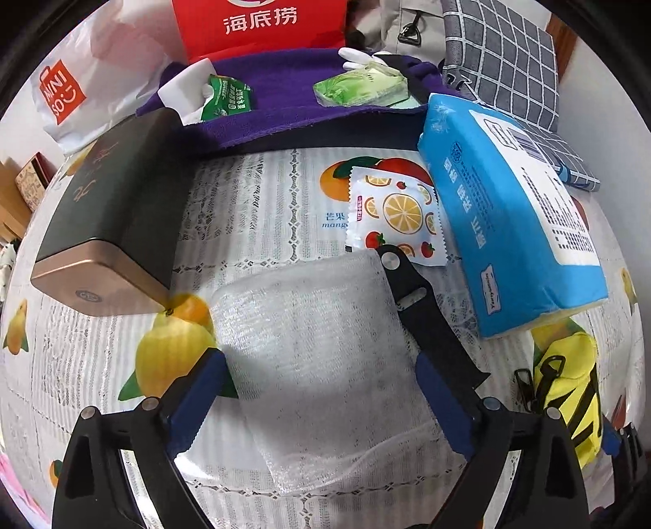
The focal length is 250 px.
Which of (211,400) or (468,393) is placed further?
(211,400)

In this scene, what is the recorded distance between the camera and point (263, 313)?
122 mm

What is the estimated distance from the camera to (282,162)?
0.164 metres

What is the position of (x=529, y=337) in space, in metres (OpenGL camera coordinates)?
(0.131, -0.035, -0.115)

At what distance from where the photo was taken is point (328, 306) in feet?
0.407

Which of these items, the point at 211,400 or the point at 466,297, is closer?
the point at 211,400

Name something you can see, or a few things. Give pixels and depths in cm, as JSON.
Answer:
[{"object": "black strap", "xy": [427, 317], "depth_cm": 12.1}, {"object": "blue tissue pack", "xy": [508, 228], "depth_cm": 8.6}, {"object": "purple cloth", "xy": [285, 97], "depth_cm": 20.4}, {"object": "white bubble-wrap pouch", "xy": [321, 357], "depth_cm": 11.4}, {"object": "dark tin box", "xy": [110, 228], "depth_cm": 7.3}, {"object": "fruit-print tablecloth", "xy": [260, 211], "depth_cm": 14.8}]

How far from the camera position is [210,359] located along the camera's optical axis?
0.096 m

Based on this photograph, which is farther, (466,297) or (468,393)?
(466,297)

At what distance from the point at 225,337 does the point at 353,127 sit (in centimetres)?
15.7

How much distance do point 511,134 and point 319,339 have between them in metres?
0.180

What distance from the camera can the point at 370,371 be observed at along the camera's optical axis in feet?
0.364

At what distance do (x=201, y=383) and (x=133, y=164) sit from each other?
0.107 meters

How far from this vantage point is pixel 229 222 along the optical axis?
0.475 ft

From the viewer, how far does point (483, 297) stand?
11.3cm

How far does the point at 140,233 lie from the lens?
93mm

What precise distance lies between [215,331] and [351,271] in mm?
78

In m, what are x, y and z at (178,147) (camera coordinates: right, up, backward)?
(-0.093, 0.087, -0.126)
